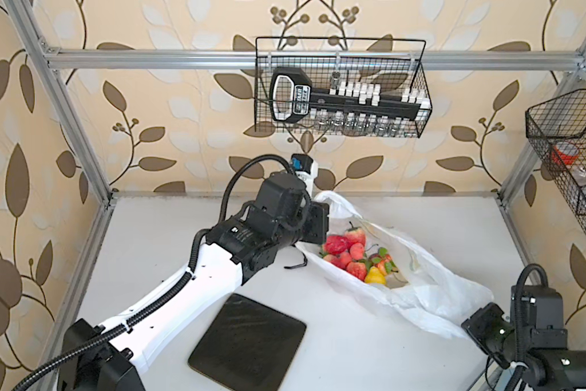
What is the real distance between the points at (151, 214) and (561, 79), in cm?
108.9
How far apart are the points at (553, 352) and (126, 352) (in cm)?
52.8
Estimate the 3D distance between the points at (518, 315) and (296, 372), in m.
0.47
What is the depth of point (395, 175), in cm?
121.6
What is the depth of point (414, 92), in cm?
82.6
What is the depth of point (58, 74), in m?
0.98
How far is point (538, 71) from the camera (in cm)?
96.8
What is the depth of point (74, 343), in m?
0.45
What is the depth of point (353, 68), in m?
0.94
